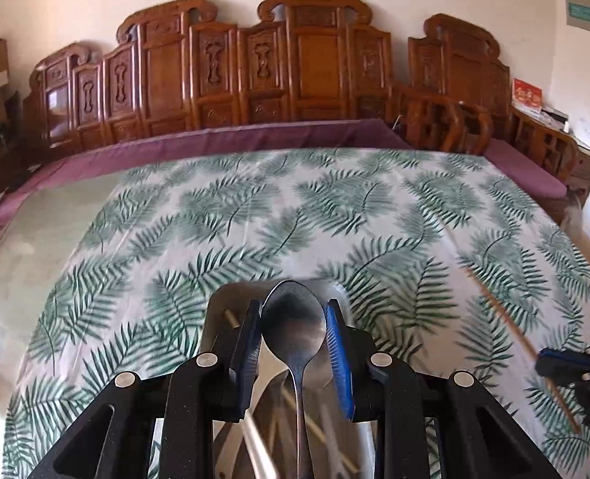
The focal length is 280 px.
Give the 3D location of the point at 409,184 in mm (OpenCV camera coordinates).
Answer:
(221, -106, 493)

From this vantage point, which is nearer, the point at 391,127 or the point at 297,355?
the point at 297,355

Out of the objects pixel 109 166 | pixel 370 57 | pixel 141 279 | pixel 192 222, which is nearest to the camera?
pixel 141 279

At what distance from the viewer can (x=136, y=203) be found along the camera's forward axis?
45.4 centimetres

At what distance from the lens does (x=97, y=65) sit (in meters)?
0.905

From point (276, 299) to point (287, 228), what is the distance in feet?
0.875

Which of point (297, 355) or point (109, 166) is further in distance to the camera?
point (109, 166)

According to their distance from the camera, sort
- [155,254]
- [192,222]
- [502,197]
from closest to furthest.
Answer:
[155,254], [192,222], [502,197]

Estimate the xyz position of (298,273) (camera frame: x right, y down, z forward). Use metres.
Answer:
(0.005, 0.040, 0.326)

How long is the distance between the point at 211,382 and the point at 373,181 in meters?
0.484

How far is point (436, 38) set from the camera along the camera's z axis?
3.164ft

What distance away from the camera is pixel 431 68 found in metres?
1.043

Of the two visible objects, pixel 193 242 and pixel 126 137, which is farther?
pixel 126 137

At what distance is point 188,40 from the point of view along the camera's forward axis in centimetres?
92.8

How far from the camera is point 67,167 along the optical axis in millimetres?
947

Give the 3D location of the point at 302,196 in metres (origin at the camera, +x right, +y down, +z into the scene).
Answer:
(0.013, -0.073, 0.458)

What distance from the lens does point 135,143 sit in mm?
1050

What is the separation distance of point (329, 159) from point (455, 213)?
283 mm

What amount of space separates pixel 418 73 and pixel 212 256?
1299 mm

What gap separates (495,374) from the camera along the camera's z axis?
206mm

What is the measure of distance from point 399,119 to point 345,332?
116.0 centimetres

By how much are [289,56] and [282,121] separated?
0.309 metres

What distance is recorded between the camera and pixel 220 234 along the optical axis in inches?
15.08
